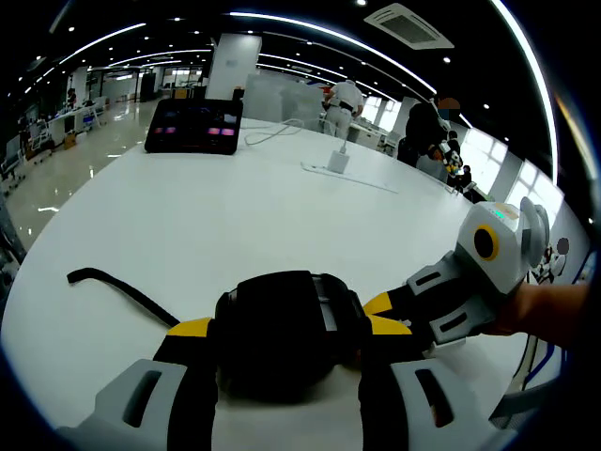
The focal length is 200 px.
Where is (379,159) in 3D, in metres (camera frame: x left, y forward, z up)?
(-0.416, 0.875, 0.341)

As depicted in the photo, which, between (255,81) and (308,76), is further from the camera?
(308,76)

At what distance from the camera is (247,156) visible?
42.8 centimetres

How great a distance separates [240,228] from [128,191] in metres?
0.205

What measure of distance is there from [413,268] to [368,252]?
0.272ft

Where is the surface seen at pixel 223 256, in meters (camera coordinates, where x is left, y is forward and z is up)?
(0.073, 0.194, -0.028)

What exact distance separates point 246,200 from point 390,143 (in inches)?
199.75

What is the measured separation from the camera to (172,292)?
0.471 feet

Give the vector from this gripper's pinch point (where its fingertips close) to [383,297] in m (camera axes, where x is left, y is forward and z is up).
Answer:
(-0.076, 0.044, -0.004)

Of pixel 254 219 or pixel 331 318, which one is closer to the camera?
pixel 331 318

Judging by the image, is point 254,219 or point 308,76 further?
point 308,76

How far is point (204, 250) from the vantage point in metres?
0.191

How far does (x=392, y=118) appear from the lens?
16.168 feet

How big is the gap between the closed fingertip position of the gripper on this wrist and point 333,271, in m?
0.111

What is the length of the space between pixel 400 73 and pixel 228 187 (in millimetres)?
5784

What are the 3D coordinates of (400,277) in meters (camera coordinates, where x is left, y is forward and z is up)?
(-0.142, 0.236, -0.066)

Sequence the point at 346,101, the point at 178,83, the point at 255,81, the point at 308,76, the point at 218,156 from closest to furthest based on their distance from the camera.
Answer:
the point at 218,156
the point at 255,81
the point at 346,101
the point at 178,83
the point at 308,76

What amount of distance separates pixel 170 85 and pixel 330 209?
18.398ft

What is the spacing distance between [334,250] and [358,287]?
6.0cm

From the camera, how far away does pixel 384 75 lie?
3.929m

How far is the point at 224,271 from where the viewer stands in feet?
0.591

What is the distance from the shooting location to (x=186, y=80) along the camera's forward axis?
3325 mm

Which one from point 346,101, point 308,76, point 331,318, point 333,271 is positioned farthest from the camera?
point 308,76

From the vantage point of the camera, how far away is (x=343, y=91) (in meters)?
2.044

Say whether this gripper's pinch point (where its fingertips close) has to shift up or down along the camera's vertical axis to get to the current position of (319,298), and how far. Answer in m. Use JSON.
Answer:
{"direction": "up", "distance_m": 0.027}

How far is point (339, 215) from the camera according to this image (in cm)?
32.0

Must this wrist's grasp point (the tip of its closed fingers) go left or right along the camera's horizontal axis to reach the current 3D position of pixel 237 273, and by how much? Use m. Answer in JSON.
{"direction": "left", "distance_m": 0.059}
